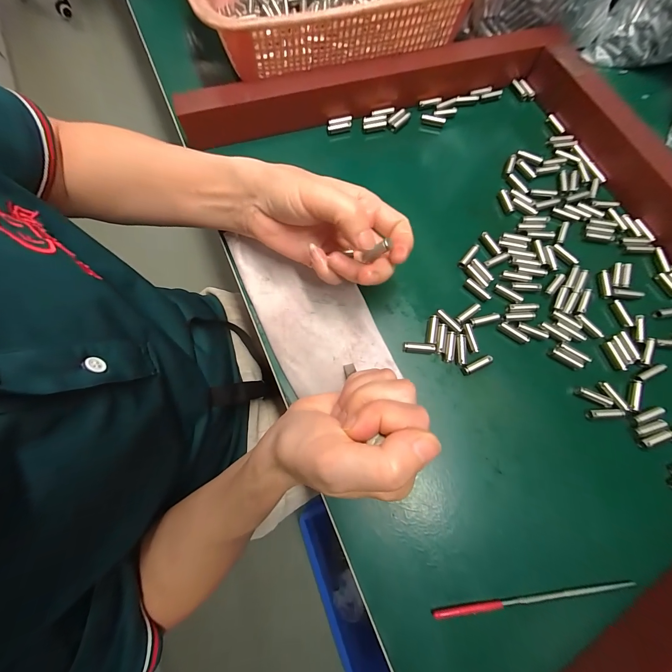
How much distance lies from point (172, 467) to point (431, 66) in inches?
17.27

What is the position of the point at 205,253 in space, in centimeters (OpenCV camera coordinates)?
(-47.5, -30.0, 106.5)

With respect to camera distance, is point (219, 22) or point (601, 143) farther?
point (601, 143)

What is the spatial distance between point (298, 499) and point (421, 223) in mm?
511

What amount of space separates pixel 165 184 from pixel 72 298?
0.114m

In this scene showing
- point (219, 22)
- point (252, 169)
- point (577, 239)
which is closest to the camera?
point (252, 169)

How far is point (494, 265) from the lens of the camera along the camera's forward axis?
0.860 ft

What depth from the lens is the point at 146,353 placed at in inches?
8.65

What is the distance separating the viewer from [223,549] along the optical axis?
0.198 meters

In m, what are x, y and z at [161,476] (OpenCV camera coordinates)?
(-0.133, 0.107, 0.224)

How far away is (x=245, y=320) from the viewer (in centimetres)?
42.1

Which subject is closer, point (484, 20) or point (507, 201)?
point (507, 201)

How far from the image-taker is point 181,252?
1043mm

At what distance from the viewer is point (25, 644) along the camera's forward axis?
0.136m

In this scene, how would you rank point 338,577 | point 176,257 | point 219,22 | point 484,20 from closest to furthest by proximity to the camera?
point 219,22
point 484,20
point 338,577
point 176,257

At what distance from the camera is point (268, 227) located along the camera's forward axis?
0.211 m

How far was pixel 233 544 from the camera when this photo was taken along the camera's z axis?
0.651 ft

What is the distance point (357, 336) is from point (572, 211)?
9.42 inches

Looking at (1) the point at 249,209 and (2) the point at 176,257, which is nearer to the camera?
(1) the point at 249,209

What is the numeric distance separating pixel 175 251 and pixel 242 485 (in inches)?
42.25

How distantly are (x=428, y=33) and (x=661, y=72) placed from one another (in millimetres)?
270

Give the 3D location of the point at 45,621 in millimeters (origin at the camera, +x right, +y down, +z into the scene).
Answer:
(-142, 140, 143)

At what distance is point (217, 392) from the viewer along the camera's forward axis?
326 mm
